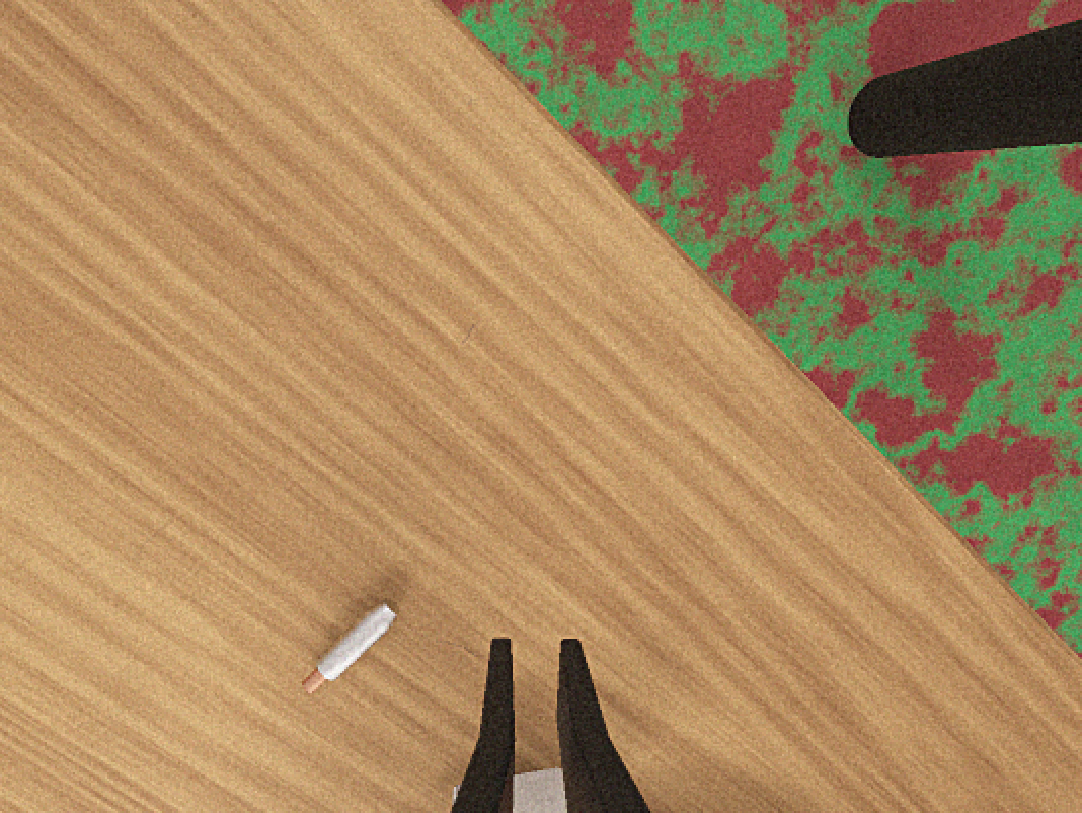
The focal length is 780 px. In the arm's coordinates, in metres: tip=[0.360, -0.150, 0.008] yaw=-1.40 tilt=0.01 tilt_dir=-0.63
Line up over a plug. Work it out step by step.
Plug: pixel (351, 643)
Where the gripper would land: (518, 513)
Gap right in the picture ~ -0.054 m
Gap up in the picture ~ -0.043 m
Picture right, in the arm's axes = (cos(yaw), sin(yaw)) = (cos(-1.40), sin(-1.40)) = (0.170, -0.985)
Picture up, in the arm's axes = (-sin(yaw), cos(yaw)) = (0.985, 0.170)
Move = gap right * picture right + gap up * picture up = -0.054 * (0.170, -0.985) + (-0.043) * (0.985, 0.170) = (-0.052, 0.046) m
New position = tip + move = (0.360, -0.150) + (-0.052, 0.046) = (0.308, -0.104) m
Length of the move = sqrt((-0.052)**2 + 0.046**2) = 0.069 m
Lined up already (within 0.02 m)? 0.069 >= 0.02, so no
